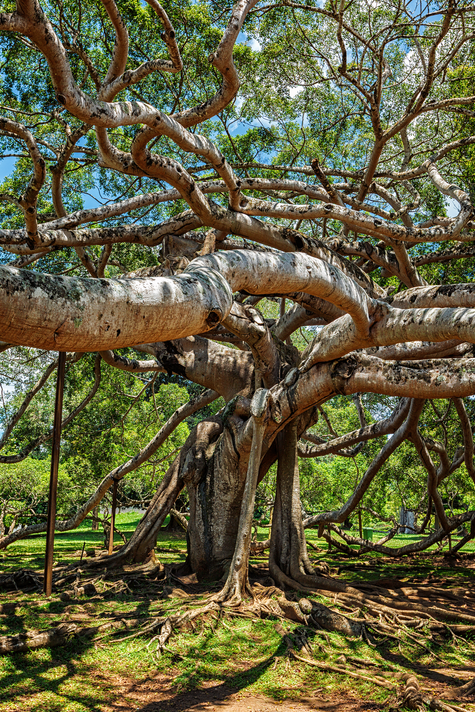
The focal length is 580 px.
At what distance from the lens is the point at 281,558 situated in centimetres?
751

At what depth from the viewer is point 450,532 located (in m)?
10.9

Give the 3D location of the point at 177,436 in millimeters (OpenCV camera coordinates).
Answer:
(-1583, 2100, 15009)

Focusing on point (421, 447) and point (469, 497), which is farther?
point (469, 497)

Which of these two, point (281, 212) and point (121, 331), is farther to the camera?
point (281, 212)

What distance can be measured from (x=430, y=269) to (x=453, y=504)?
737 cm

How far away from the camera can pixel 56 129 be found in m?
9.99

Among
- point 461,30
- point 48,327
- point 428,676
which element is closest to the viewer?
point 48,327

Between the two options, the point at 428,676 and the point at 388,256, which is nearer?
the point at 428,676

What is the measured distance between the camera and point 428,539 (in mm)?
11025

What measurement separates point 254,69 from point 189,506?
7588 mm

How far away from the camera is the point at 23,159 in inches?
388

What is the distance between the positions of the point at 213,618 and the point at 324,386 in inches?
106

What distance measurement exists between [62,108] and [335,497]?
45.1 feet

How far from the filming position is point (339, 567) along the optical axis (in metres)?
10.1

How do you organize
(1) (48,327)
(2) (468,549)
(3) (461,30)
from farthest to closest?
(2) (468,549) > (3) (461,30) > (1) (48,327)

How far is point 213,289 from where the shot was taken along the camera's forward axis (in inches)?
115

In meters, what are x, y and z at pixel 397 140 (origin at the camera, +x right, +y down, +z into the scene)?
(3.31, -4.44, 12.06)

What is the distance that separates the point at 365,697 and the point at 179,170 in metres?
4.38

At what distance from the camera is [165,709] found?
3927mm

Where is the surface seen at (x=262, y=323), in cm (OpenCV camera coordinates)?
(32, -41, 740)

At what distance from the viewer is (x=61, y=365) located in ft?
18.7

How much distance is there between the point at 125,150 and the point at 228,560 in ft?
23.3
